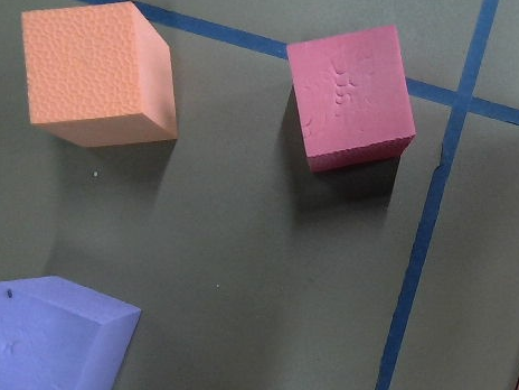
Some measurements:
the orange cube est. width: 8.1 cm
